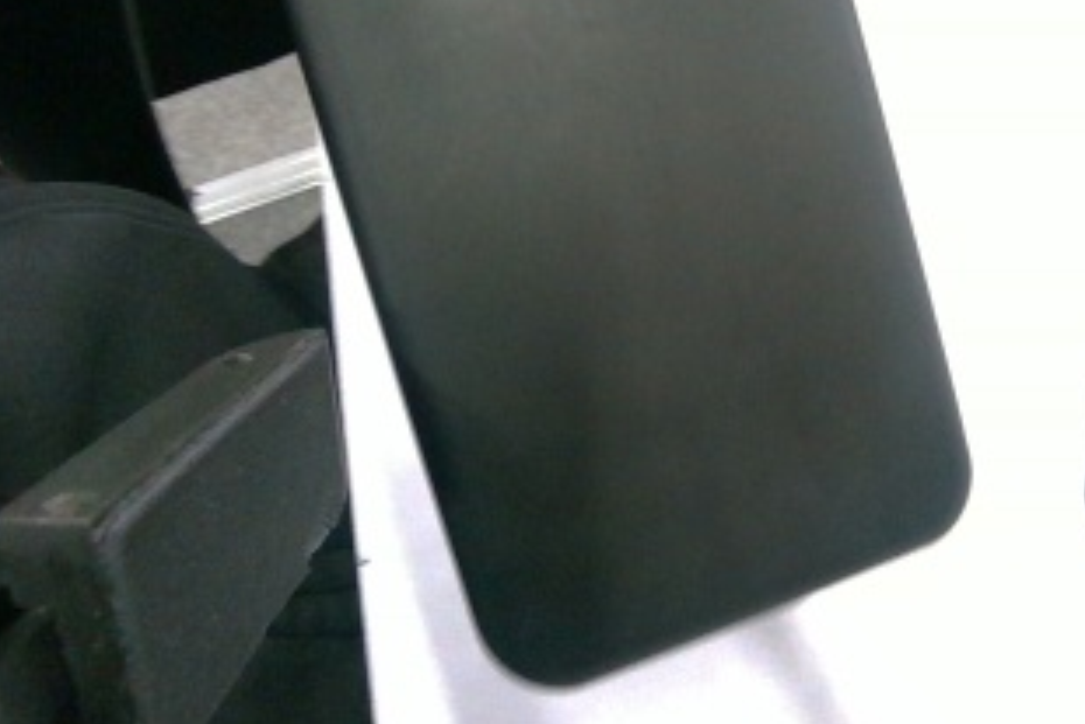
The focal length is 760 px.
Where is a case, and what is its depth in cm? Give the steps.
Position in the image: (621, 250)
Edge pixels: (381, 301), (890, 159)
Apparent size = √((890 − 381)² + (301 − 159)²) = 528 px
Real size ≈ 6.3 cm
Depth = focal length × real size ÷ apparent size = 760 × 6.3 ÷ 528 = 9.1 cm
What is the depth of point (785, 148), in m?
0.092
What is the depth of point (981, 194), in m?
0.240
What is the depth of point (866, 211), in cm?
9.4
